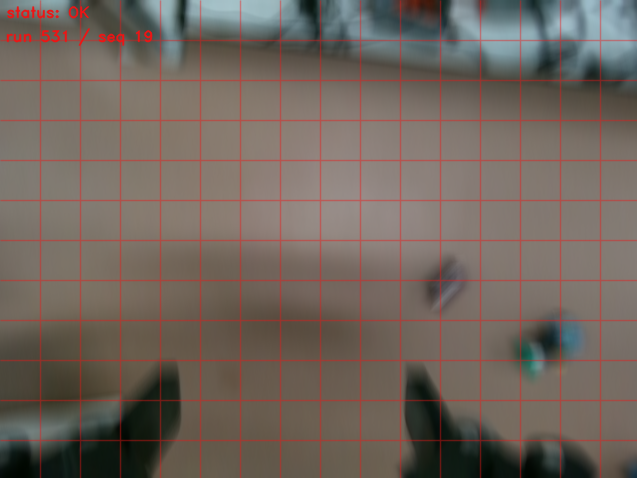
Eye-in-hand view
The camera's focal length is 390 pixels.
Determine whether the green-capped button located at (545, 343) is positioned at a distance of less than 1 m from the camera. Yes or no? yes
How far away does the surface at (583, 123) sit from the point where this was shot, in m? 0.49
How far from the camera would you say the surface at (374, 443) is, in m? 0.52
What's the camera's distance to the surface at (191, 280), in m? 0.52
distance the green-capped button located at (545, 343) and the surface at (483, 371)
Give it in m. 0.09
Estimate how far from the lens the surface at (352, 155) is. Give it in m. 0.51
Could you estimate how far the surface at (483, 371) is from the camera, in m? 0.51
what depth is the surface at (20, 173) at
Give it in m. 0.52
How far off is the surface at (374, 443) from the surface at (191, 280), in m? 0.33
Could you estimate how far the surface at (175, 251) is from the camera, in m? 0.52
